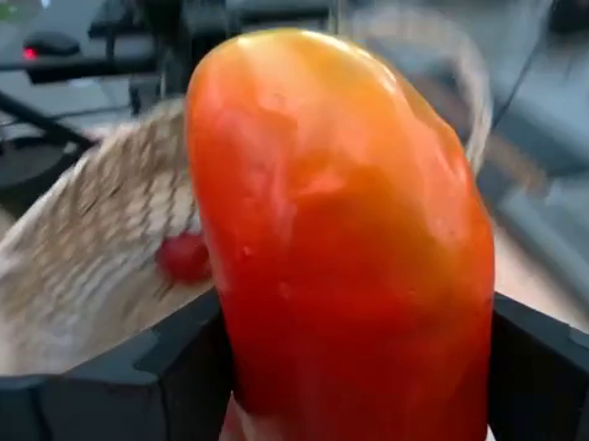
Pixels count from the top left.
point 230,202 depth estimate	0.07 m
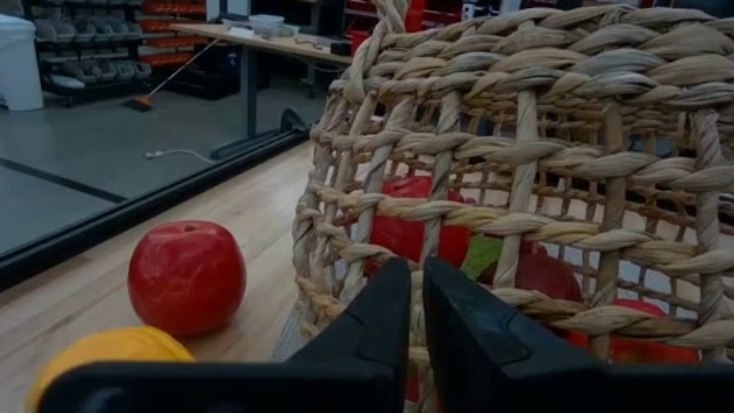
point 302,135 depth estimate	0.78 m
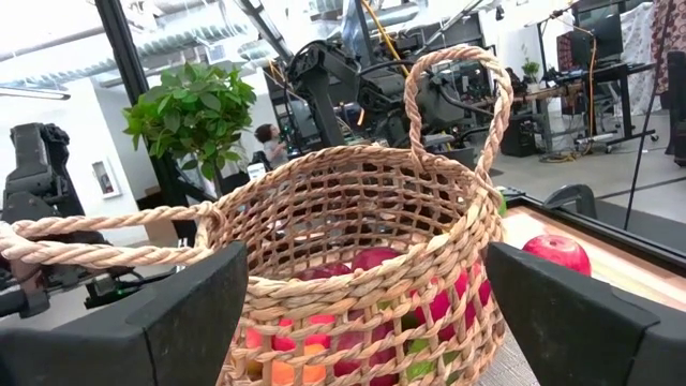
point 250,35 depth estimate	4.85 m
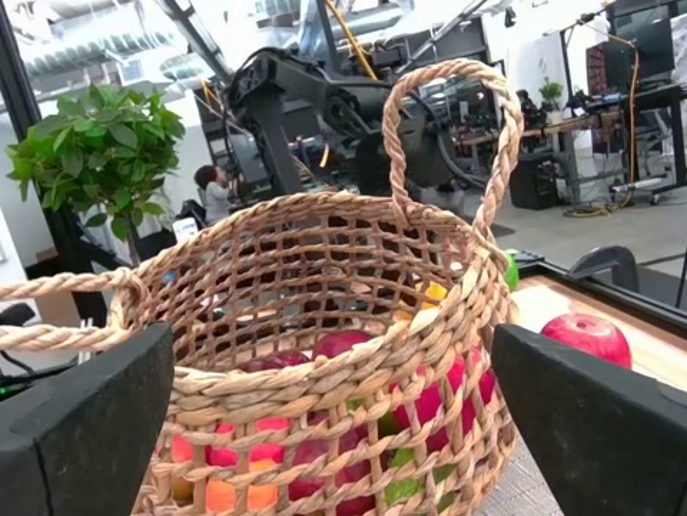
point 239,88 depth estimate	0.70 m
